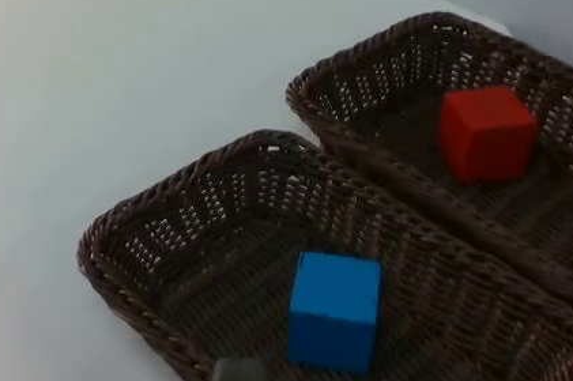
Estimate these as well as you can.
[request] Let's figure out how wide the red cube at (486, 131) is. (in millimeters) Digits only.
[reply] 68
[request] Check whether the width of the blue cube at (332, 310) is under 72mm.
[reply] yes
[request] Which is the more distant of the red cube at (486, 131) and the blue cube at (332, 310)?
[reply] red cube
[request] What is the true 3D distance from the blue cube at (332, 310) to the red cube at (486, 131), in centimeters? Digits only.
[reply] 19.8
